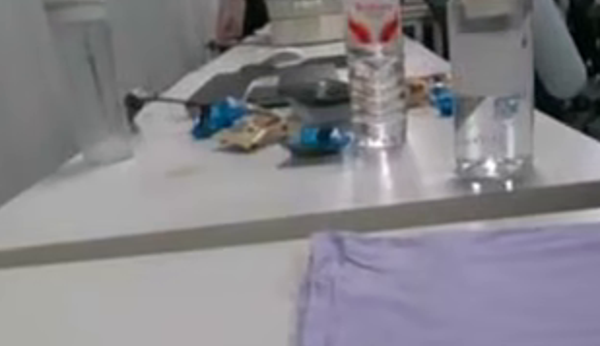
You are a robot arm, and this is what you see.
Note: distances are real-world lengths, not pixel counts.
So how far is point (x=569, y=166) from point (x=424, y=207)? 14.2 centimeters
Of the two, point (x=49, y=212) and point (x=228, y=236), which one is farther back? point (x=49, y=212)
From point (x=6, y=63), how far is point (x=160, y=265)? 195.7 centimeters
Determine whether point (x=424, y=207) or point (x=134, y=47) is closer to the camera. point (x=424, y=207)
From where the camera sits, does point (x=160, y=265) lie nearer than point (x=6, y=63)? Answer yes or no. yes
